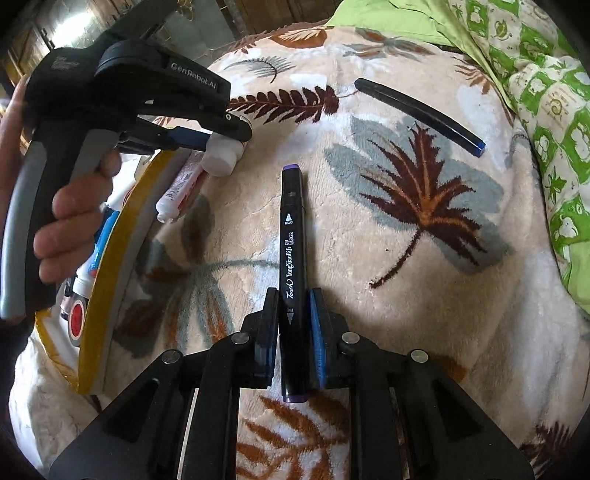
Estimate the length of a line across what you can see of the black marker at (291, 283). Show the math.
Physical span ≈ 1.4 cm
Endpoints: (279, 283), (306, 283)
Span in pixels = 306 - 279 = 27 px
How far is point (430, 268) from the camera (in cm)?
10.6
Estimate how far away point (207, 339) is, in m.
0.127
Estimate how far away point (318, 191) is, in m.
0.150
